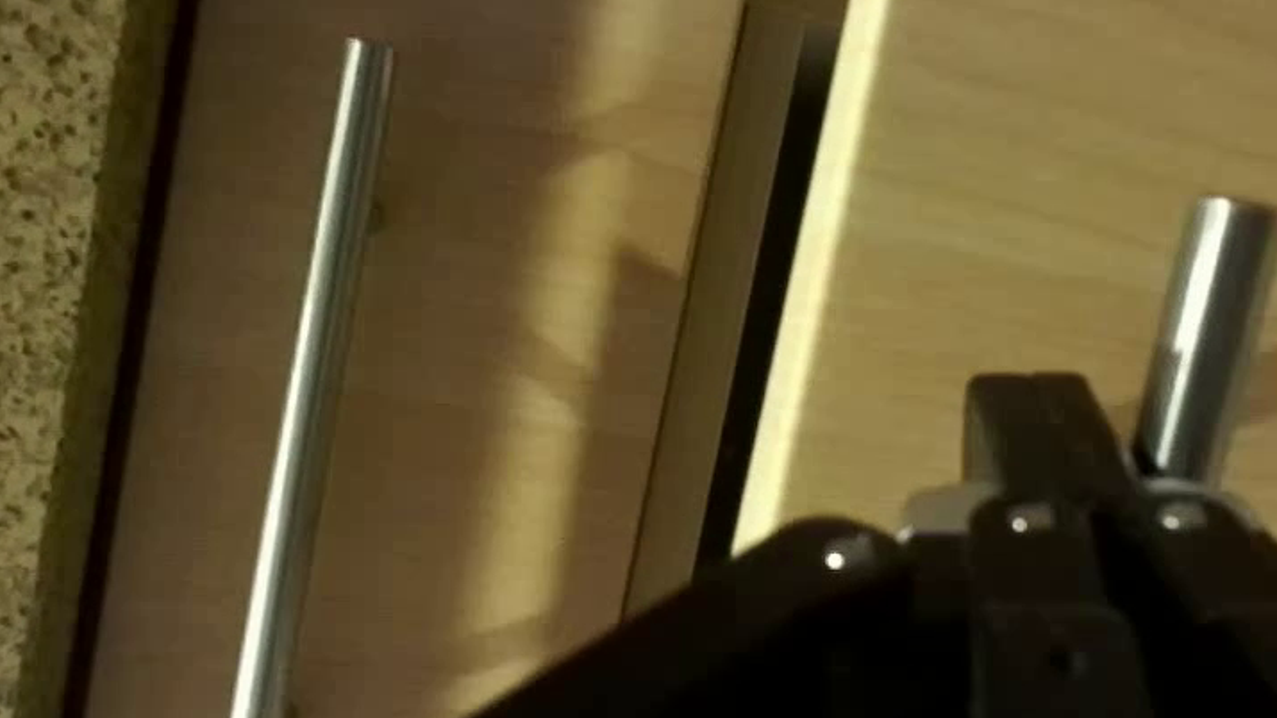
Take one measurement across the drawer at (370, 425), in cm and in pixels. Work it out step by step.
Actual size ≈ 12.2 cm
Edges: (131, 379), (645, 478)
Size in pixels = √((645 − 131)² + (478 − 379)²) = 523 px
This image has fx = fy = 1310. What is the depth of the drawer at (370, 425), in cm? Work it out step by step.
Depth = focal length × actual size / size in pixels = 1310 × 12.2 / 523 = 30.6 cm
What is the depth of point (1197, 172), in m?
0.190
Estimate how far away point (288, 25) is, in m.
0.300
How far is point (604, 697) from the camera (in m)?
0.100
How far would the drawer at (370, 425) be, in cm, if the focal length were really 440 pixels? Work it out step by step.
Depth = focal length × actual size / size in pixels = 440 × 12.2 / 523 = 10.3 cm
